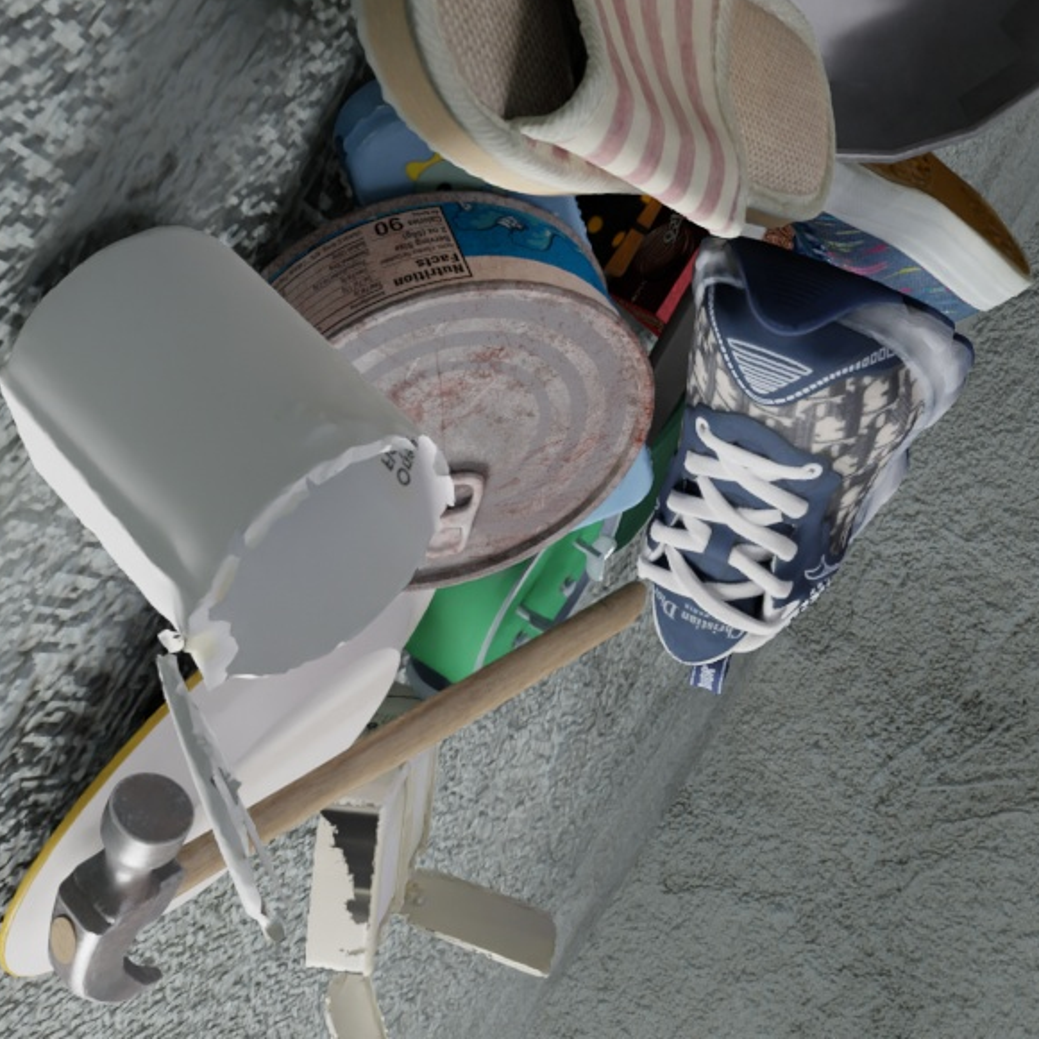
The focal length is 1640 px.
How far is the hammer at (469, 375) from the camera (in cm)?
61.9
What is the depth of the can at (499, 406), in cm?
50.5
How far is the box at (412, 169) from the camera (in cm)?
54.1
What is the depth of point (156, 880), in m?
0.626
